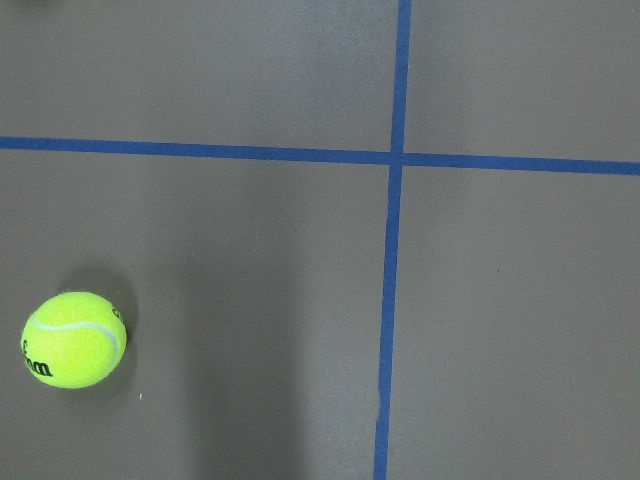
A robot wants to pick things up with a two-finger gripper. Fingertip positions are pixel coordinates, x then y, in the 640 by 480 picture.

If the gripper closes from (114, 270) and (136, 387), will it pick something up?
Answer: No

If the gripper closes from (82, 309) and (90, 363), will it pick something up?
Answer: No

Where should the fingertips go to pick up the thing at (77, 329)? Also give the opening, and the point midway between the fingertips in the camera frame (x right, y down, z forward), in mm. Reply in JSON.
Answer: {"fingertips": [[59, 279], [103, 394]], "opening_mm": 90, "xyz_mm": [-175, 73, 338]}

